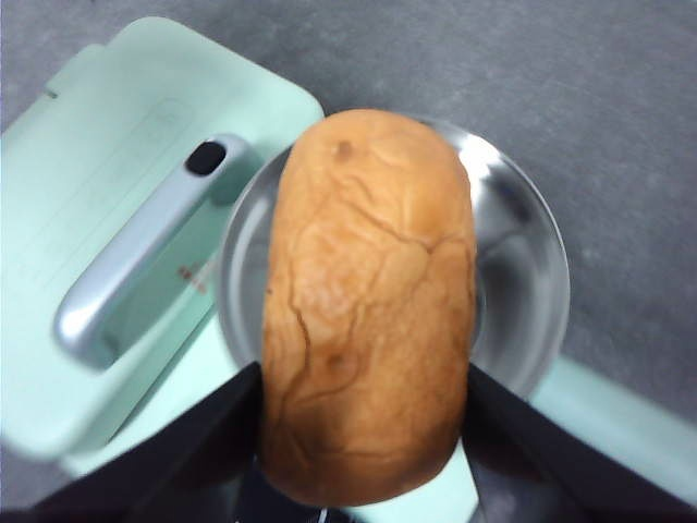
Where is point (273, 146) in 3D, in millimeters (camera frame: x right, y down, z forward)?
(-52, -70, 305)

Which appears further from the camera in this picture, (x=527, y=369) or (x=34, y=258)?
(x=34, y=258)

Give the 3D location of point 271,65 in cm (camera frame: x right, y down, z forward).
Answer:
(-7.6, -17.3, 43.9)

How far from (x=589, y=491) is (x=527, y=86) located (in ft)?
1.358

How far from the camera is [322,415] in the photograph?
93 millimetres

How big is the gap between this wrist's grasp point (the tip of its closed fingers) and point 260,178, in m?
0.134

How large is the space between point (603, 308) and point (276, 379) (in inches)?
12.62

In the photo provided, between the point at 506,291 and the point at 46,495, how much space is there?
0.321m

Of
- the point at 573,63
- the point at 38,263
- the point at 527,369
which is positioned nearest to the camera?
the point at 527,369

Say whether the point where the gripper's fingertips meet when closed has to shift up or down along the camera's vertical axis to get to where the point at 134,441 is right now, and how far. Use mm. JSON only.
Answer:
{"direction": "down", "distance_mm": 73}

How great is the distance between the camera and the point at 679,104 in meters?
0.413

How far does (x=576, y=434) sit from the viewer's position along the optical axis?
0.741 ft

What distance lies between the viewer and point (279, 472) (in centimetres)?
9.8

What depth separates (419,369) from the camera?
0.309ft

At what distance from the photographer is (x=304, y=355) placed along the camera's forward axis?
0.093m

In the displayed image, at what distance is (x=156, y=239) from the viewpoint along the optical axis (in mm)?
246

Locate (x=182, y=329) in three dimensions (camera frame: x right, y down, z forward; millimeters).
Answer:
(-101, 40, 285)

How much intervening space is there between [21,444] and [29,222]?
12.5 cm

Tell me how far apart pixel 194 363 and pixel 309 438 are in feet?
0.716

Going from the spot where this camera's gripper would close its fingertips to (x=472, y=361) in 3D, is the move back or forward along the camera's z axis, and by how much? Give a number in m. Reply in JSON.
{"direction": "forward", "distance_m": 0.097}

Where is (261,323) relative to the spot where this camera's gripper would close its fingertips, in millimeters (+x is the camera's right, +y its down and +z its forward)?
(-46, 0, 109)

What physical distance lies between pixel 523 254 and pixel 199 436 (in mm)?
172

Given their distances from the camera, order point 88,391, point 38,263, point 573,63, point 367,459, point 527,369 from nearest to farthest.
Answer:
point 367,459
point 527,369
point 88,391
point 38,263
point 573,63

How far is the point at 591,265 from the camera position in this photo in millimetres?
365

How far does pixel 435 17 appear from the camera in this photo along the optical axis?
45.4 centimetres
